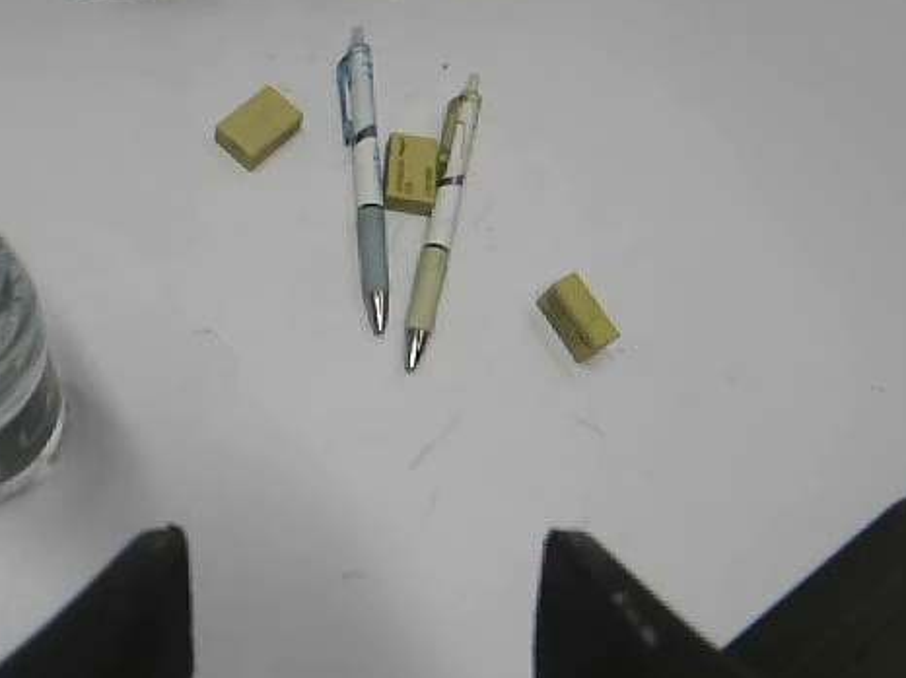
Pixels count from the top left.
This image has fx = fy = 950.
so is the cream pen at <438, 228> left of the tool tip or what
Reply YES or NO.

NO

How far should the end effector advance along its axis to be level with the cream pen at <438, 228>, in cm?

About 28.9 cm along the axis.

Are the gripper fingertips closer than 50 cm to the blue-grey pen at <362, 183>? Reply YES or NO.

YES

